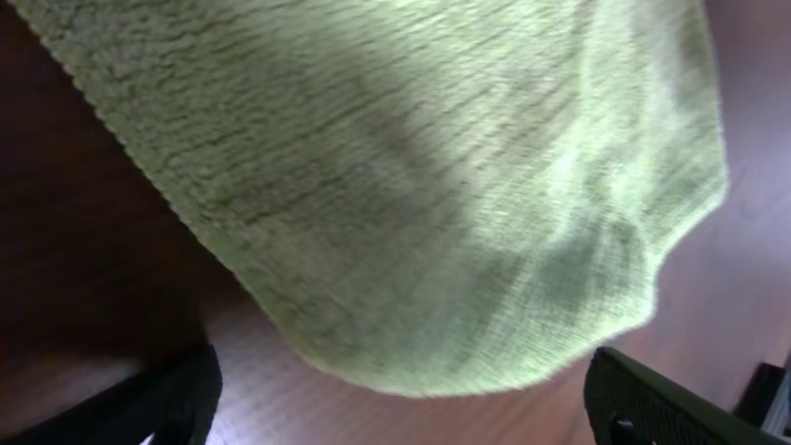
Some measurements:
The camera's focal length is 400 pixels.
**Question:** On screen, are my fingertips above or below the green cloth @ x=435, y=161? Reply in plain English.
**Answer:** In the photo, the fingertips are below the green cloth @ x=435, y=161.

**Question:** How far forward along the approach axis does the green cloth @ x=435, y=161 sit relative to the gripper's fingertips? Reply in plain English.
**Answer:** The axial distance from the jaws to the green cloth @ x=435, y=161 is 58 mm.

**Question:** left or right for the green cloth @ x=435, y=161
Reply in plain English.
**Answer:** From the hand's current position, the green cloth @ x=435, y=161 is to the right.

